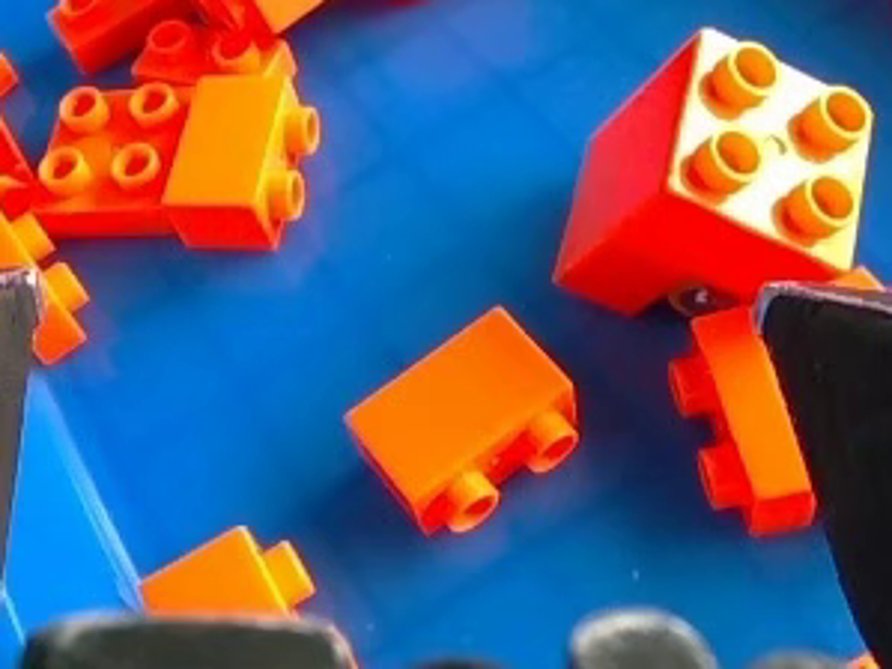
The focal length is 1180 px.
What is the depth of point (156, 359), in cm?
20.8
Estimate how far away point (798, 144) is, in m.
0.166
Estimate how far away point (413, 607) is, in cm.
17.1
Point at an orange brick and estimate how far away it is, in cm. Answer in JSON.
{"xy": [484, 407], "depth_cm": 17.0}
